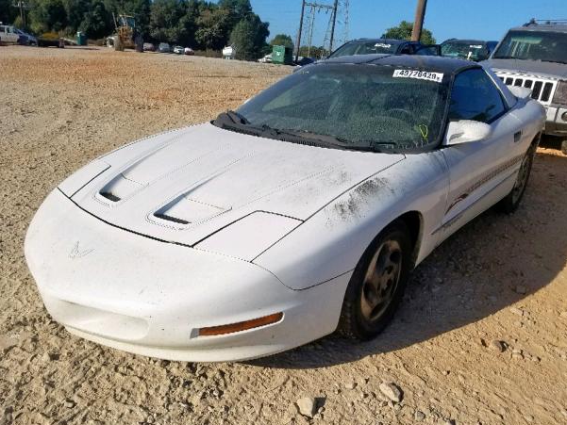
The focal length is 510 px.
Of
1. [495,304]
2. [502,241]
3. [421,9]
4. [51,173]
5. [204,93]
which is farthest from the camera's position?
[421,9]

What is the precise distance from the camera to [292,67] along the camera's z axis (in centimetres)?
2883

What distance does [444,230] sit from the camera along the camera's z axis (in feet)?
9.93

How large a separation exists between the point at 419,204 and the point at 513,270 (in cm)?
132

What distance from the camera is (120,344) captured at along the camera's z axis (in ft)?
6.66

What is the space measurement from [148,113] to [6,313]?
6.24 meters

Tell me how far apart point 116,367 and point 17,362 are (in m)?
0.44

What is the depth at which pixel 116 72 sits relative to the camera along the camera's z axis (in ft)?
49.7

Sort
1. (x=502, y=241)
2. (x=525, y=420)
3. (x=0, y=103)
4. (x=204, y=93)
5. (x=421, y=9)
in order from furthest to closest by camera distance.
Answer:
(x=421, y=9) → (x=204, y=93) → (x=0, y=103) → (x=502, y=241) → (x=525, y=420)

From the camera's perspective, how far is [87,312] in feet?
6.53

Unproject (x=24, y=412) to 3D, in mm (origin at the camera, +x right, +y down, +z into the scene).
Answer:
(-1020, 786, 2002)

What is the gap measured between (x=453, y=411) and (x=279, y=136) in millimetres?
1717

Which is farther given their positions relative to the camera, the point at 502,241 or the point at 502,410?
the point at 502,241

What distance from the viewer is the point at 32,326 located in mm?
2526

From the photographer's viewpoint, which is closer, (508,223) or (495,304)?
(495,304)

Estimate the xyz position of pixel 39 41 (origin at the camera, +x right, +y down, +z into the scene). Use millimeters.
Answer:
(-17214, -12033, 35743)

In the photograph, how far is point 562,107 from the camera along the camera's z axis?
640cm

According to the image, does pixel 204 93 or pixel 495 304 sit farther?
pixel 204 93

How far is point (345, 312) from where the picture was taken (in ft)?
7.57

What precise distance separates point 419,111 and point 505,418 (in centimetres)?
178

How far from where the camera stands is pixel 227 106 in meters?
9.48

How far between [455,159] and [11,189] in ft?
11.8

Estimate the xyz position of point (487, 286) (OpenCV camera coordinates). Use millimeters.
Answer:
(1298, 469, 3231)
